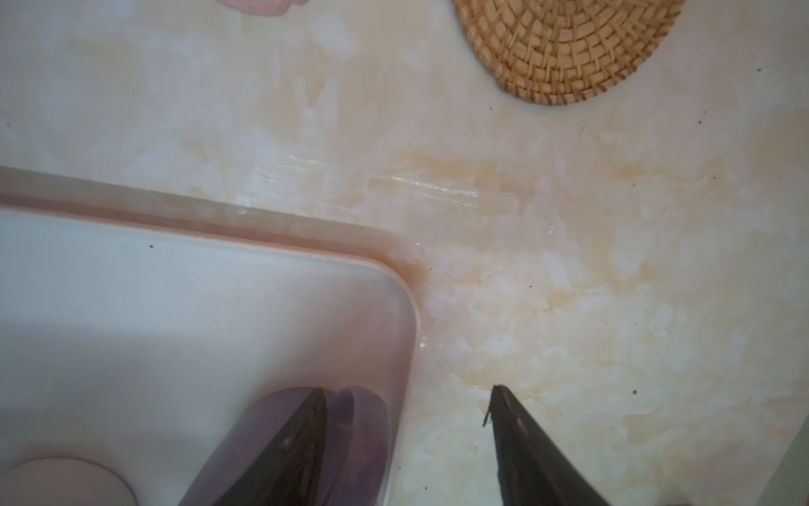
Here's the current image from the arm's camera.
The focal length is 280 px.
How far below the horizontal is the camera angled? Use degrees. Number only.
72
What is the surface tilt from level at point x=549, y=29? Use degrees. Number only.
2
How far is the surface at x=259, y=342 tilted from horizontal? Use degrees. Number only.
0
